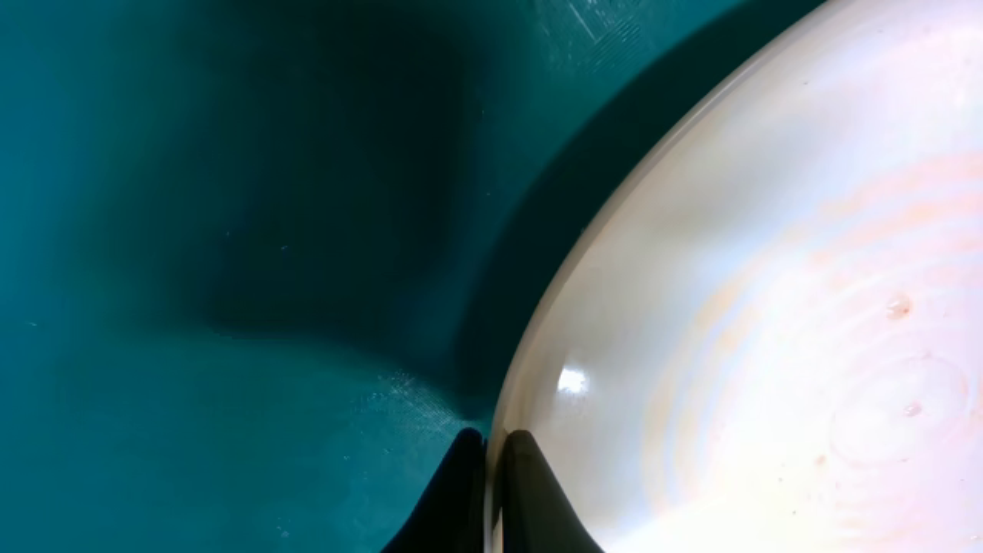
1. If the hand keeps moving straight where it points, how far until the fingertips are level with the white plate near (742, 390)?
about 1.2 centimeters
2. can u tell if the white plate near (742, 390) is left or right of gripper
right
